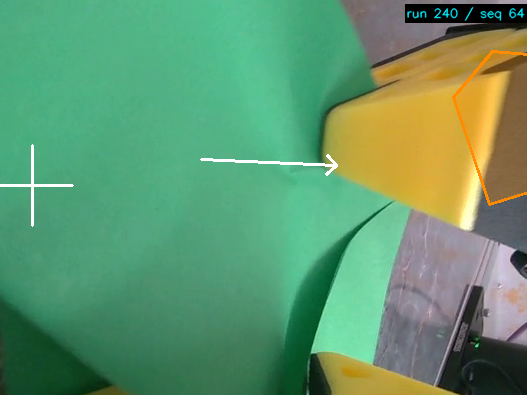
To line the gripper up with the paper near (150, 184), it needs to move 22 mm left.
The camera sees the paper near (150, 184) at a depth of 71 mm.
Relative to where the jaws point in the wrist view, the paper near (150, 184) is 48 mm up.
